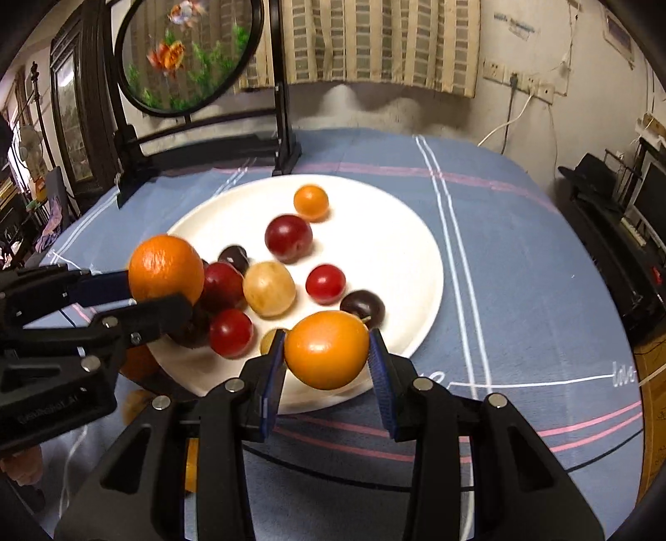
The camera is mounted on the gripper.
the small orange kumquat vs the red tomato farther - the red tomato
the yellow loquat - width - 4 cm
estimated 3D distance, the small orange kumquat at [327, 350] to the yellow loquat at [269, 288] - 8 cm
